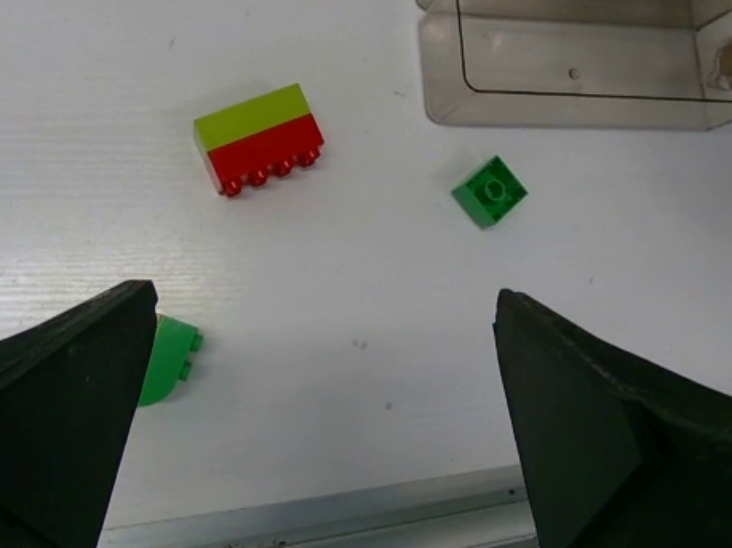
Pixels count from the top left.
[request] The gripper must shift which way to line up with the yellow-green brick located at <285, 104>, left or right?
A. right B. left
[reply] B
[request] Give the straight-line distance between the green brick located at <494, 190> and the tool tip.
A. 0.18 m B. 0.39 m C. 0.12 m D. 0.26 m
[reply] D
[request] How much further along its pointing direction must the tool tip go to reach the level of the yellow-green brick located at <285, 104>?
A. 0.39 m B. 0.20 m
[reply] B
